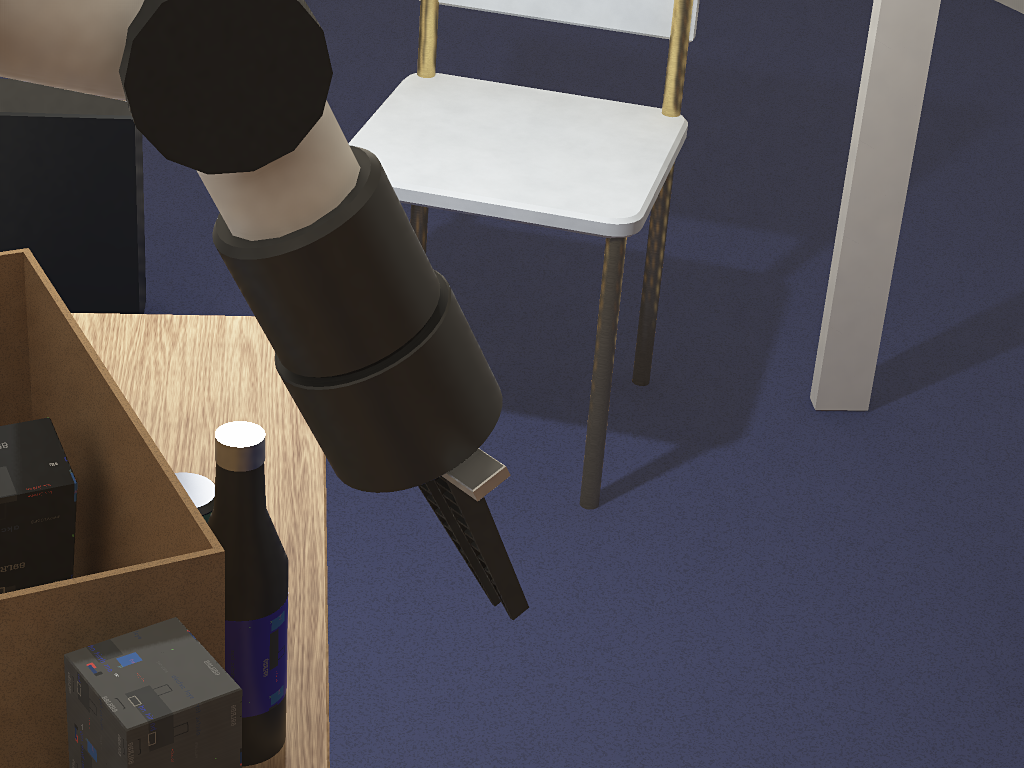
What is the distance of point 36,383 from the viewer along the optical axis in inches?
57.85

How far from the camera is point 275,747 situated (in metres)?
1.326

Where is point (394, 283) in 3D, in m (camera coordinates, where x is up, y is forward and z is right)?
(0.038, 0.770, -0.044)

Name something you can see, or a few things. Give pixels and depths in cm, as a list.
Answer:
- bottle [252,588]: 125.0 cm

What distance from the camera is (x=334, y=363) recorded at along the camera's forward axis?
0.777m

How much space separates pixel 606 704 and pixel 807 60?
2.397 m

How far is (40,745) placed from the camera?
1142 mm

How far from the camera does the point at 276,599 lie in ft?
4.156

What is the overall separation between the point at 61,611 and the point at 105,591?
1.00 inches

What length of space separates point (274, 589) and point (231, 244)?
1.749 feet

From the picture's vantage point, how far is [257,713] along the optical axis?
1.299 m

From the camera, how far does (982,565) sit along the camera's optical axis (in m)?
2.894

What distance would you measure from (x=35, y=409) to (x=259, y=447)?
0.329 m

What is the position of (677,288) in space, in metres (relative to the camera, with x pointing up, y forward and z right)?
(0.166, 3.581, 0.288)

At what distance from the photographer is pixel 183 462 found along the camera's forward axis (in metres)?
1.625

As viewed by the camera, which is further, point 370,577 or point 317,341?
point 370,577

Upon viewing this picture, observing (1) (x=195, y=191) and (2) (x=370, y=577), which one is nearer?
(2) (x=370, y=577)
